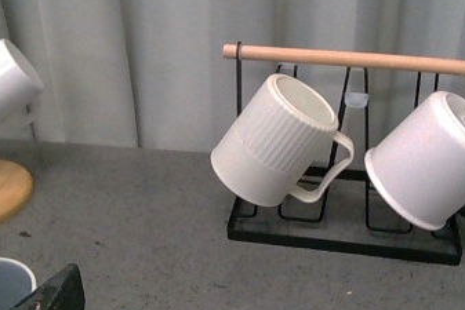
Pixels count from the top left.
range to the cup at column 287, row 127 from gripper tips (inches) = 14.1
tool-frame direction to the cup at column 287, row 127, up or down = down
